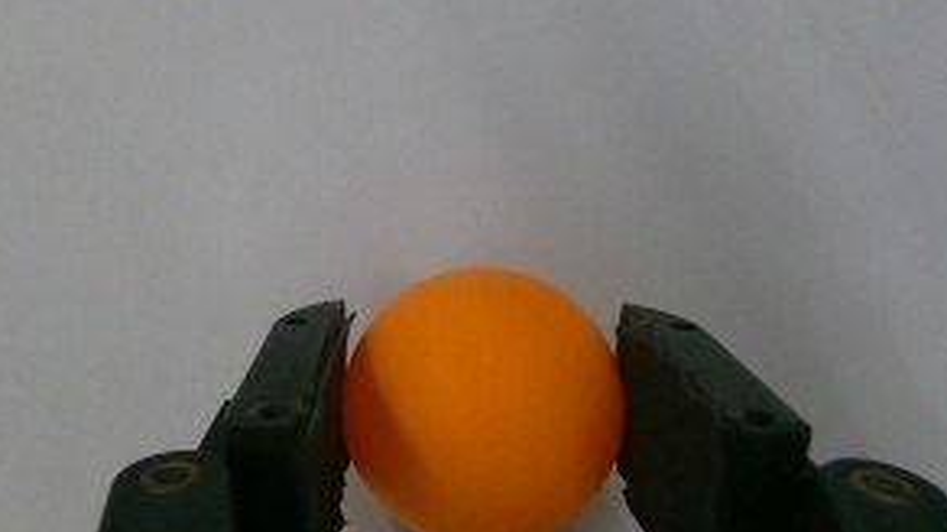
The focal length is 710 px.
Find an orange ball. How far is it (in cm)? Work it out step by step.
Location: (481, 377)
Edge pixels: (345, 410), (621, 410)
Span in the image = 621 - 345 = 276 px
Actual span ≈ 3.4 cm
Distance from the camera = focal length · actual span / span in the image = 710 · 3.4 / 276 = 8.7 cm
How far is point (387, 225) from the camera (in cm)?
13.0
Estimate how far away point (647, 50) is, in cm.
13.5
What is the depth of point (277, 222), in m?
0.13
